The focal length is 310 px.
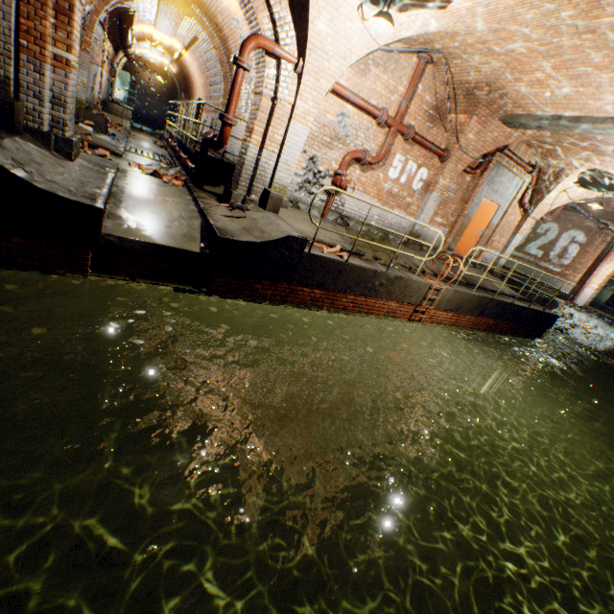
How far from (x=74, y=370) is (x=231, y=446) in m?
3.62

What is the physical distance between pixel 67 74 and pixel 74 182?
2.08 m

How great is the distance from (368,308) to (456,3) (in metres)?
5.81

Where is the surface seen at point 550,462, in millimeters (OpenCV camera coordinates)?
(9958, 6383, 12570)

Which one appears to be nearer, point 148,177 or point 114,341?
point 114,341

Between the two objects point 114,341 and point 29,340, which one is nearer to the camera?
point 29,340

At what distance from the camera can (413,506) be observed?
8180 mm

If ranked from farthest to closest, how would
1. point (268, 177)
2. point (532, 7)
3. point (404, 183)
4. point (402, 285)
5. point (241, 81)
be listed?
point (404, 183) → point (402, 285) → point (268, 177) → point (241, 81) → point (532, 7)

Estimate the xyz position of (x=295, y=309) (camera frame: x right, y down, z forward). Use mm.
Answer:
(-247, 54, 6867)

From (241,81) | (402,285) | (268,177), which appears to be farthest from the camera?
(402,285)

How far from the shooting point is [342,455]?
27.7 feet

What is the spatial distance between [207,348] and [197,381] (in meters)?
0.89

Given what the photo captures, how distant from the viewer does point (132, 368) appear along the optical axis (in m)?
6.16

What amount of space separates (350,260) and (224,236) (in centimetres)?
302

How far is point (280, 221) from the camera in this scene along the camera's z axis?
21.8ft

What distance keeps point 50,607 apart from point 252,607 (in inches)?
116

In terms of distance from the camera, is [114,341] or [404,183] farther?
[404,183]

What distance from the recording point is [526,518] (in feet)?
31.1

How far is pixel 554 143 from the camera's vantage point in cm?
923

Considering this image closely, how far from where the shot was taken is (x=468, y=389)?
42.5ft

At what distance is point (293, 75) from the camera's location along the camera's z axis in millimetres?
6391

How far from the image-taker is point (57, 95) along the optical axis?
5.27 m

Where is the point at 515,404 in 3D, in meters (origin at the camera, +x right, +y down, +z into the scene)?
(10.83, 5.06, 15.94)
